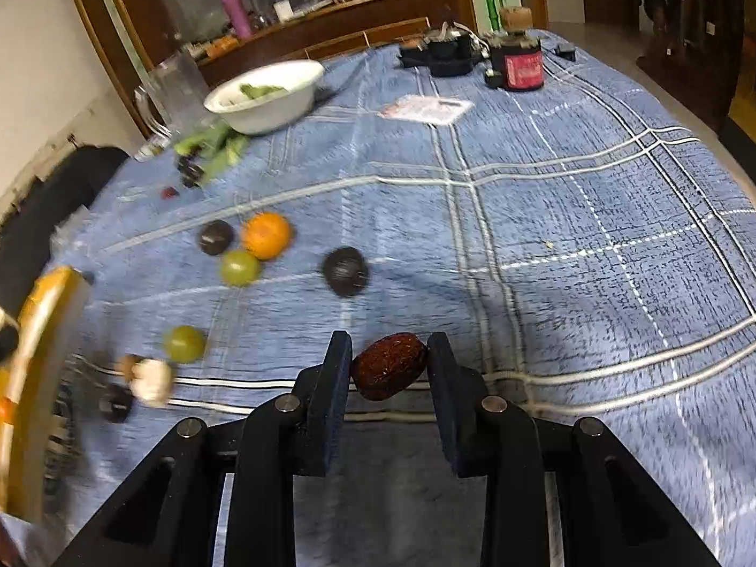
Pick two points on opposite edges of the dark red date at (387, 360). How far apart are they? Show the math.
Actual span ≈ 2.1 cm
Opposite edges: (376, 340), (404, 390)
Apparent span = √((404 - 376)² + (390 - 340)²) = 57 px
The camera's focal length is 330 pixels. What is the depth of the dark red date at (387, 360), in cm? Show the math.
Depth = focal length × actual span / apparent span = 330 × 2.1 / 57 = 12.2 cm
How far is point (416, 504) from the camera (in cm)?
9.9
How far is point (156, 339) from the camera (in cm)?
19.1
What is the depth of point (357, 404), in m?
0.13
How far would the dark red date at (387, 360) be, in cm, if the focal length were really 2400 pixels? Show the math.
Depth = focal length × actual span / apparent span = 2400 × 2.1 / 57 = 88.4 cm
